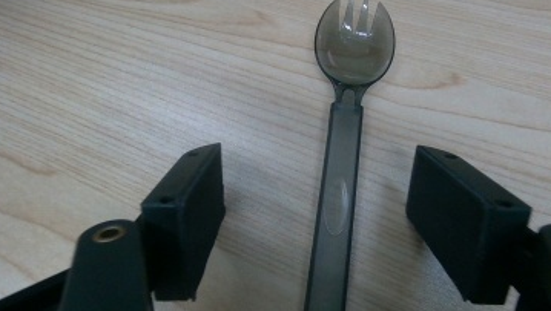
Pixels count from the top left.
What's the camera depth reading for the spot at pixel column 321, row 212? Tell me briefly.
The depth is 10.4 centimeters.
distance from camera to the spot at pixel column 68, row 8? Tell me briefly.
Maybe 15.1 centimeters.
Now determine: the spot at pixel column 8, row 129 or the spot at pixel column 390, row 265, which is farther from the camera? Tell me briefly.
The spot at pixel column 8, row 129 sits farther back.
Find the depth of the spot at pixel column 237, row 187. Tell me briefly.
The depth is 11.1 centimeters.
